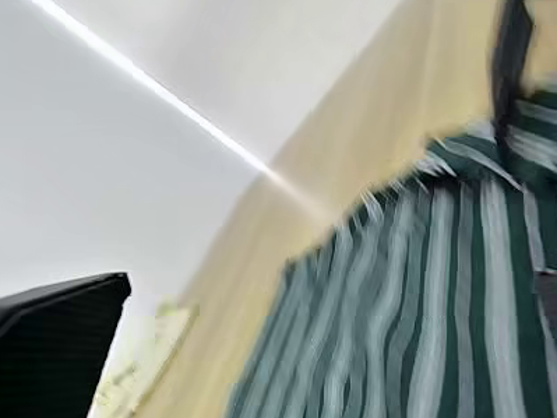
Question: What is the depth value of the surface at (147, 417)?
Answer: 516 millimetres

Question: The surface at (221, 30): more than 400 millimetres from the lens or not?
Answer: yes

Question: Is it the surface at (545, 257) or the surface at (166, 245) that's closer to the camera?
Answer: the surface at (545, 257)

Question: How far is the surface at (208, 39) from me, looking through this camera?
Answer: 865 millimetres

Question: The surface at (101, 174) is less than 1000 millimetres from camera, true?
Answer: yes

